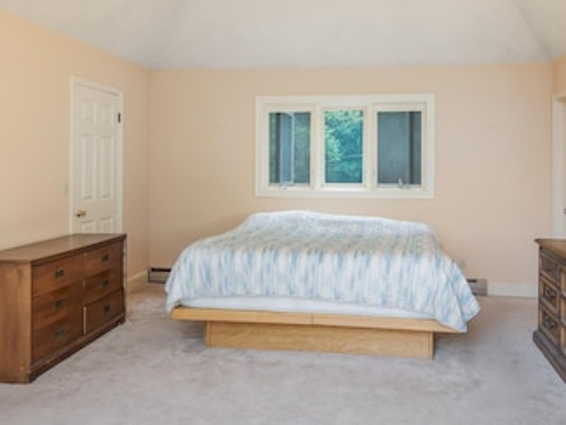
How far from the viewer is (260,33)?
5046mm

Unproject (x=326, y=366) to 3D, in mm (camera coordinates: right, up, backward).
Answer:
(296, -998, -3355)

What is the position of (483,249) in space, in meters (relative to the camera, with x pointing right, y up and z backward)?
(2.12, -0.38, -5.18)

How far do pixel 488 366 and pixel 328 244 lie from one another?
4.45ft

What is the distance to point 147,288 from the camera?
5593 mm

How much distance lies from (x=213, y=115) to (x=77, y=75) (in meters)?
1.69

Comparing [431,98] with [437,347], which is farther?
[431,98]

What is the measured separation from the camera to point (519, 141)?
16.4 ft

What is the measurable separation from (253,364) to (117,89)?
10.1ft

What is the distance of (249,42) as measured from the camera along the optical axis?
5184 millimetres

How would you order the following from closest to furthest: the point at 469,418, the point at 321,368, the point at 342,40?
the point at 469,418 < the point at 321,368 < the point at 342,40

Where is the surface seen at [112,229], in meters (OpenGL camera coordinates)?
(-1.67, -0.14, -5.09)

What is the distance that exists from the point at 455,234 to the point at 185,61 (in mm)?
3517

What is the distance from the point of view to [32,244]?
3.81 m

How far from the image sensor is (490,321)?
424cm

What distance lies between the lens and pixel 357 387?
3.03 meters

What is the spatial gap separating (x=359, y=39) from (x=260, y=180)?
1.88 meters

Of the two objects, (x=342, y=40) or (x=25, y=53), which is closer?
(x=25, y=53)

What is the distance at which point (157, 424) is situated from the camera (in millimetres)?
2673

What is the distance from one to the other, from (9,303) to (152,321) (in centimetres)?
135

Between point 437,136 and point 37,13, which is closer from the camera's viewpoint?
point 37,13

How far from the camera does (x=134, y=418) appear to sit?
2730 mm

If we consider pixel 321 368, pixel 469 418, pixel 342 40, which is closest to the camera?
pixel 469 418
